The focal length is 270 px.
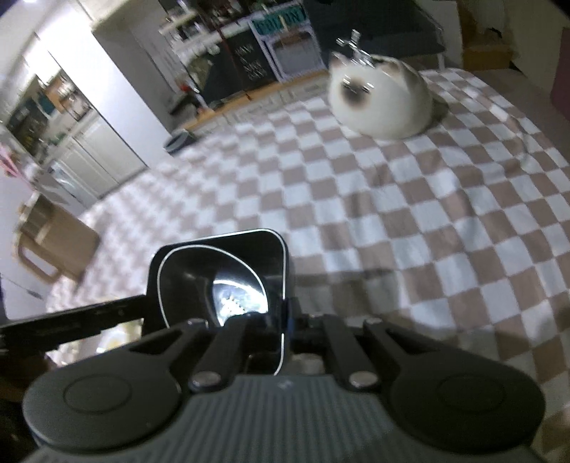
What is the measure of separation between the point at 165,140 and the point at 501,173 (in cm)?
237.3

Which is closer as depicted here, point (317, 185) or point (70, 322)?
point (70, 322)

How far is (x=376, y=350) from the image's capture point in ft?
0.233

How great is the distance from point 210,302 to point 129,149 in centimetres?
250.0

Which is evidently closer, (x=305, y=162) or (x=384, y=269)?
(x=384, y=269)

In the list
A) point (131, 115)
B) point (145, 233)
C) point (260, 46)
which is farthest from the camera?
point (131, 115)

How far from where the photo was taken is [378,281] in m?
0.261

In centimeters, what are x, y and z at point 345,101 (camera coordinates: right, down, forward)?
(8.9, -21.1, 35.3)

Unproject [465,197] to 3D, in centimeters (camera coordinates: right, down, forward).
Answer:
(21.5, -5.3, 26.2)

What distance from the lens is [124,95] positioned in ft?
5.266

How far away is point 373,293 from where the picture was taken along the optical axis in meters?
0.257

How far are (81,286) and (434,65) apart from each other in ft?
7.488

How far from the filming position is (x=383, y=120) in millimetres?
331

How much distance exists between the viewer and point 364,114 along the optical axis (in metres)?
0.342

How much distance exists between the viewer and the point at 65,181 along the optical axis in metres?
2.174

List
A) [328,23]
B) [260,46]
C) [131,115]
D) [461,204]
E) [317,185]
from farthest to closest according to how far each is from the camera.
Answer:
[131,115]
[260,46]
[328,23]
[317,185]
[461,204]

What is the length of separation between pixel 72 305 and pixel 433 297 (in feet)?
2.335

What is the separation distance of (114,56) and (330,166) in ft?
7.072

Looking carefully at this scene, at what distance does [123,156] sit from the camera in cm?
212.9

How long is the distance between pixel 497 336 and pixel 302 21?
1973 mm

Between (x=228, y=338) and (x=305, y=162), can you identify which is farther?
(x=305, y=162)

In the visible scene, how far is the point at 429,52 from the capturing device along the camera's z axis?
1.162m

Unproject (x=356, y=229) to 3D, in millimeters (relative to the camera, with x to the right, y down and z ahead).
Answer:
(83, -14, 305)
